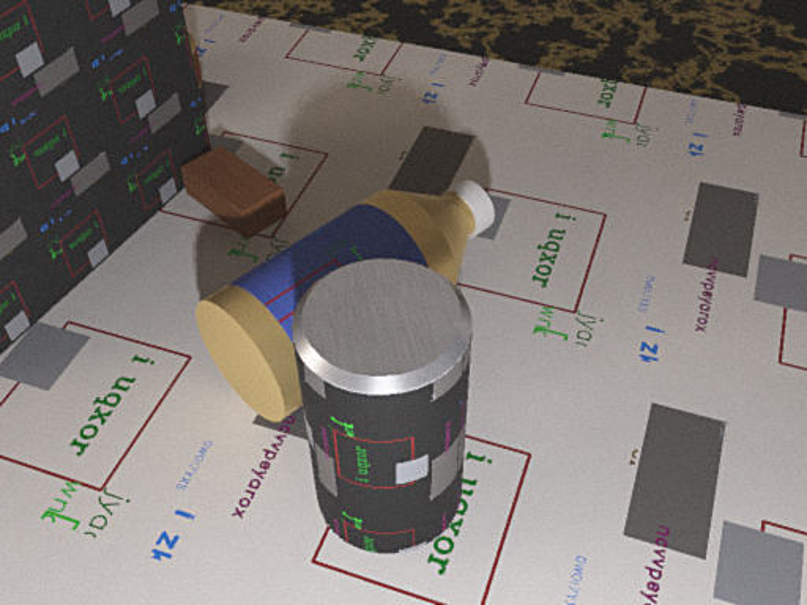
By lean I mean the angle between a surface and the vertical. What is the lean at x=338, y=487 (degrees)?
0
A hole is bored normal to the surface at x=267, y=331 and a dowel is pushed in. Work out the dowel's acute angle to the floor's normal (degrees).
30
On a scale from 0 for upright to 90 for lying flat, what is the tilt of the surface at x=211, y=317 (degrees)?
0
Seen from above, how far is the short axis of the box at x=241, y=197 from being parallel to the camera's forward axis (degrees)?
45
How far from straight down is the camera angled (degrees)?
43
